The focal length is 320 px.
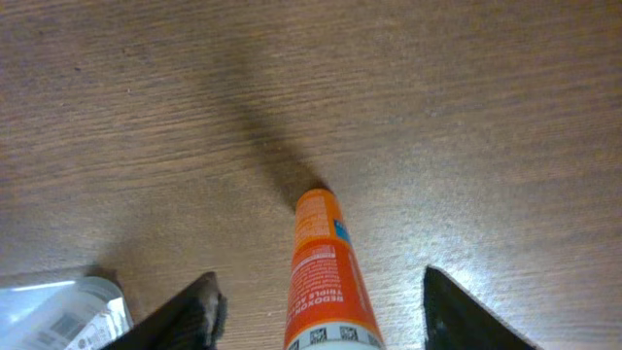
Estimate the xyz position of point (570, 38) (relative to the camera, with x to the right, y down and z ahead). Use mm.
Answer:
(150, -77, 178)

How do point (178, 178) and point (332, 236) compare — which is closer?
point (332, 236)

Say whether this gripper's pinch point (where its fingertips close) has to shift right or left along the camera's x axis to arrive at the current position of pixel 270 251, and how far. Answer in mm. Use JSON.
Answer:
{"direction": "left", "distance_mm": 24}

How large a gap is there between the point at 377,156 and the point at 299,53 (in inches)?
2.96

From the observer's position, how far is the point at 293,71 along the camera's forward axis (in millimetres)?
181

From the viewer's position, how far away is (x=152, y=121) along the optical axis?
0.19 meters

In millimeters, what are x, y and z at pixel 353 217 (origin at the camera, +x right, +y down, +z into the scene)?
(29, 28, 201)

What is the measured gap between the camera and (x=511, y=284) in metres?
0.21

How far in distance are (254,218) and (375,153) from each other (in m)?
0.09

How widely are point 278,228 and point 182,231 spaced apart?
62 mm

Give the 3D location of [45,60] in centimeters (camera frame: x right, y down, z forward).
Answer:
(-15.0, -6.5, 17.8)

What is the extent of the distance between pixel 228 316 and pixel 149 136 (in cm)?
13.1

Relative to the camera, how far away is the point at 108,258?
0.21 meters

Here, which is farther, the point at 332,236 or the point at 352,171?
the point at 352,171

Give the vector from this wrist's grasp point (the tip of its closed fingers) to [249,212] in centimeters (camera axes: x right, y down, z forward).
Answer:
(-3.7, -1.0, 10.5)

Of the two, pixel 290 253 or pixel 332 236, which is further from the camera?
pixel 290 253

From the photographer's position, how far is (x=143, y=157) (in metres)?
0.19

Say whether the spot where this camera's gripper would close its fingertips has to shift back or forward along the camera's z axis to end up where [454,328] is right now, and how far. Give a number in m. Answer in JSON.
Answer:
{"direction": "back", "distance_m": 0.022}

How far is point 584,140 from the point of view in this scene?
19.1 cm

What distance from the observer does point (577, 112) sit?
0.614 ft

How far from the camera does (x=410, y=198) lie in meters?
0.20

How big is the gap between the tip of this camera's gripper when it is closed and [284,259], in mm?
116

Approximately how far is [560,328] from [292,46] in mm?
265

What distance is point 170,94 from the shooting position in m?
0.18

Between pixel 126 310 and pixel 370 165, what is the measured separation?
0.600 feet
